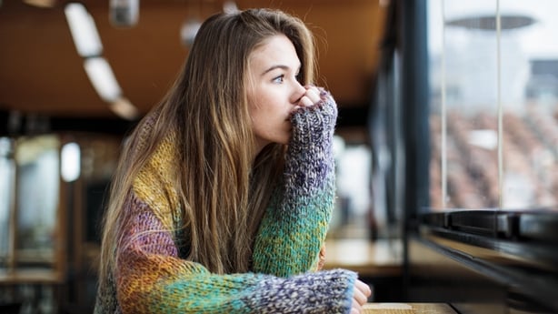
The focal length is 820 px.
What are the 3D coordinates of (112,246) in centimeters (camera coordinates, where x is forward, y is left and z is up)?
(136, 28, -15)

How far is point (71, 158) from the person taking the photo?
36.4 feet

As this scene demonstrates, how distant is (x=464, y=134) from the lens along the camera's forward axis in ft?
8.15

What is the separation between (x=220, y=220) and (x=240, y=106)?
0.20 m

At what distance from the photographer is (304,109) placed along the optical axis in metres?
1.43

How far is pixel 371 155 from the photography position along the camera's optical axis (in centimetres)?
1501

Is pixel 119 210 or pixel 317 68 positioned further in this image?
pixel 317 68

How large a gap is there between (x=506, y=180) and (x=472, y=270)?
20 centimetres

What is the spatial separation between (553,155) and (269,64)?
0.55 meters

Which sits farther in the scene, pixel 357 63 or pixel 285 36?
pixel 357 63

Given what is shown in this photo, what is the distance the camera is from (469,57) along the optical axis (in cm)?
241

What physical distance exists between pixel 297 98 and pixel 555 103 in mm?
498

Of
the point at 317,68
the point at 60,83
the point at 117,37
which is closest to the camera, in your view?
the point at 317,68

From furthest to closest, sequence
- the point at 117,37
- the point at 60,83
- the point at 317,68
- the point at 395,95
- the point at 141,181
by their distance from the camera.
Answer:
the point at 60,83 → the point at 117,37 → the point at 395,95 → the point at 317,68 → the point at 141,181

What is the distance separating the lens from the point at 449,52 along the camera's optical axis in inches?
121

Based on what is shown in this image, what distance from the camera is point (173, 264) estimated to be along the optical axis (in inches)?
46.3

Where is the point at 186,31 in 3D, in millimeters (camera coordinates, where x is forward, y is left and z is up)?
(6973, 781, 1062)

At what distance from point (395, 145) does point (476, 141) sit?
5.28m

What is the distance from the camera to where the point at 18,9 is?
862 cm

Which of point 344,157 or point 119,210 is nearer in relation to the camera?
point 119,210

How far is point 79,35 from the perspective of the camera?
9.82m

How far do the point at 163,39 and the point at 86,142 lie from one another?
3.32m

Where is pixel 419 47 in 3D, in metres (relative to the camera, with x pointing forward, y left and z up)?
(4.69, -0.80, 0.62)
